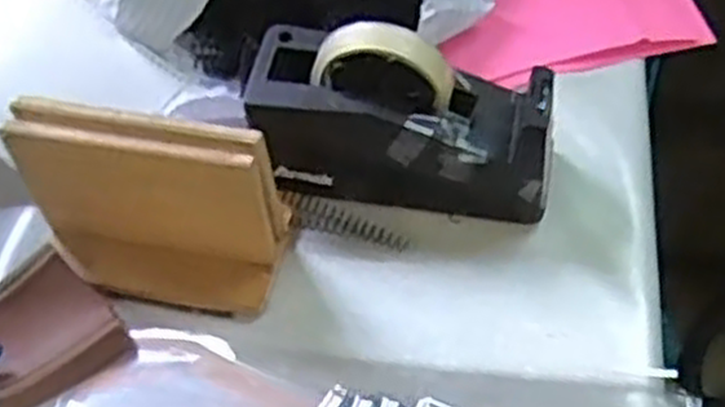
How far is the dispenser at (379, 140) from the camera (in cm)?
63.6
